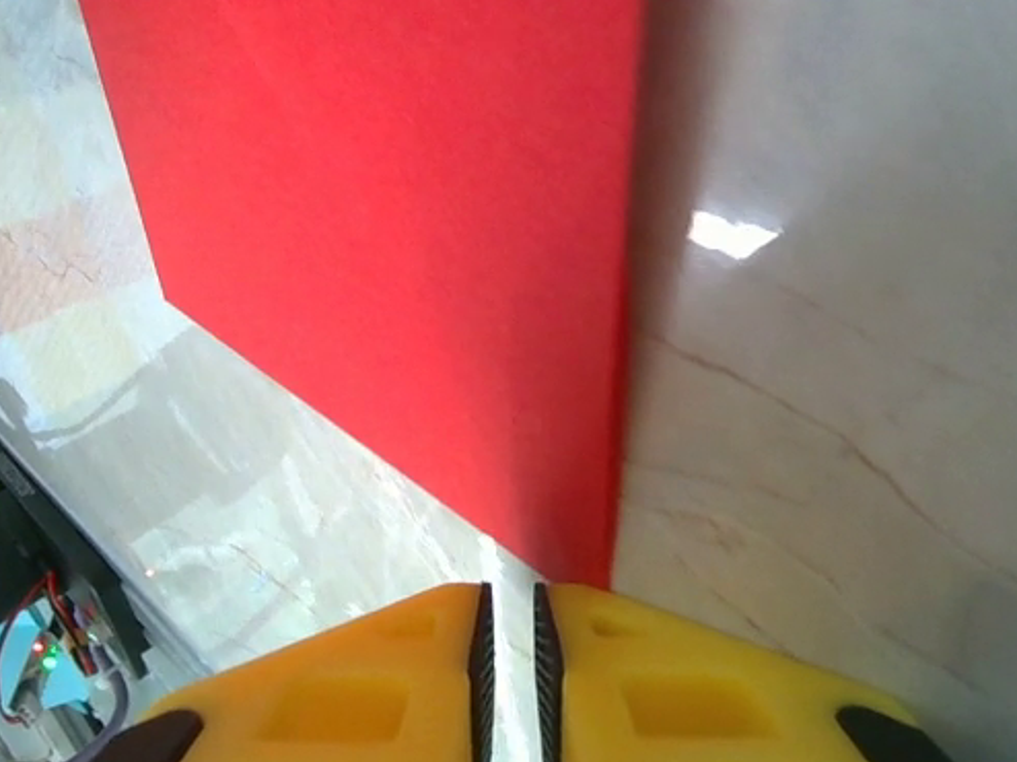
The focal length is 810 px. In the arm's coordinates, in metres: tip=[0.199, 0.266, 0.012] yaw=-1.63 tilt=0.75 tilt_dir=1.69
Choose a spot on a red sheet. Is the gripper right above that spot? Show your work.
Red sheet: pixel (363, 27)
Spot straight below the gripper: (543, 597)
Offset right in the picture ~ -0.020 m
Offset up in the picture ~ 0.063 m
Picture right, in the arm's axes = (cos(yaw), sin(yaw)) = (cos(-1.63), sin(-1.63)) = (-0.059, -0.998)
Picture up, in the arm's axes = (-sin(yaw), cos(yaw)) = (0.998, -0.059)
Move = offset right * picture right + offset up * picture up = -0.020 * (-0.059, -0.998) + 0.063 * (0.998, -0.059) = (0.064, 0.016) m
New position = tip + move = (0.199, 0.266) + (0.064, 0.016) = (0.263, 0.282) m
Distance to move = sqrt(0.064**2 + 0.016**2) = 0.066 m
Lined up (within 0.02 m)? 0.066 >= 0.02, so no
